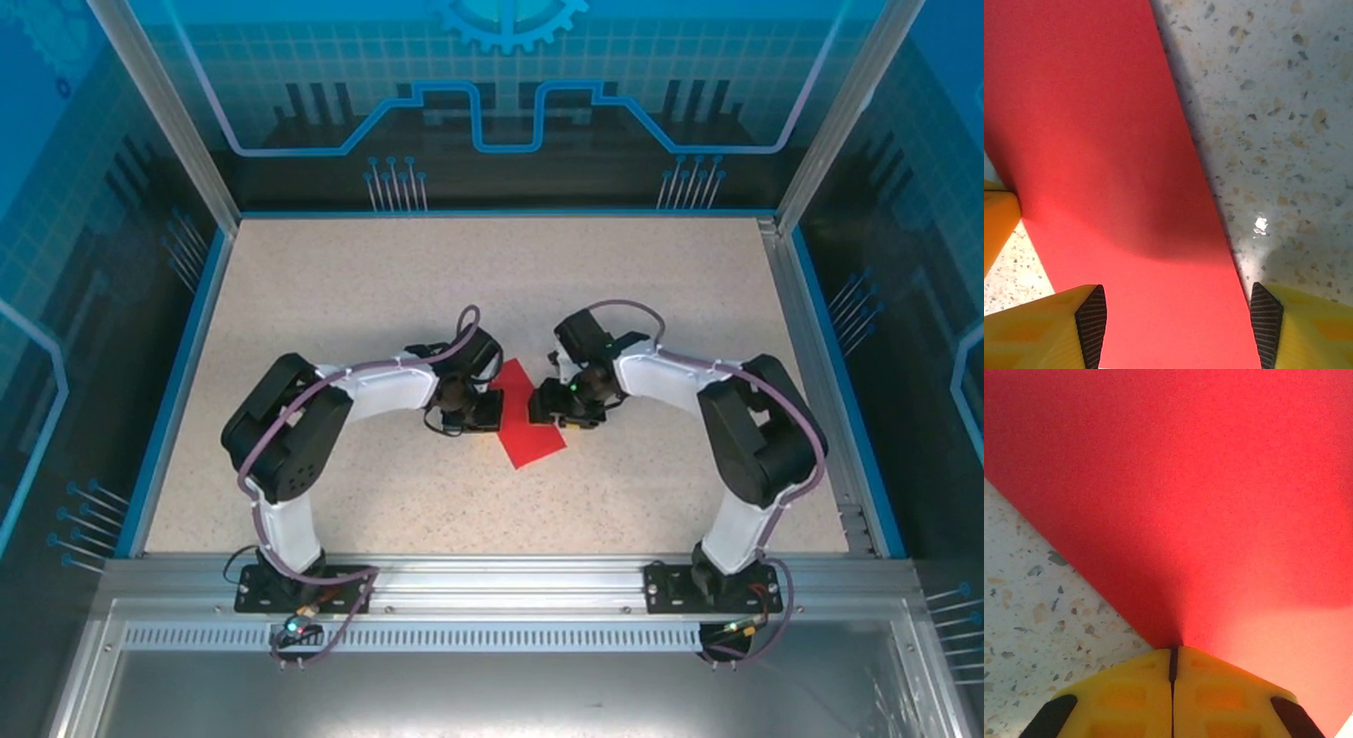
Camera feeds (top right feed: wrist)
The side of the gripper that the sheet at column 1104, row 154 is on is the left.
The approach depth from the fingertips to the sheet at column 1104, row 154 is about 0.032 m.
